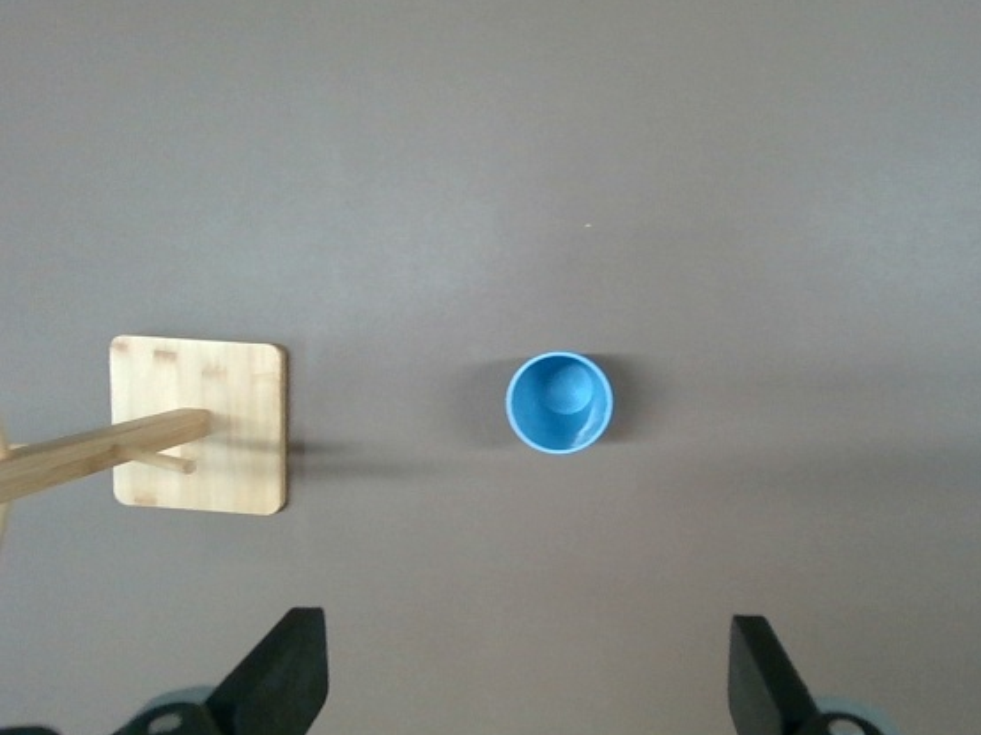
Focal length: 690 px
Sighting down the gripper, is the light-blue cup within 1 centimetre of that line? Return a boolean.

False

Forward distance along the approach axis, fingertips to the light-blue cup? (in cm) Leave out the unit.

44.6

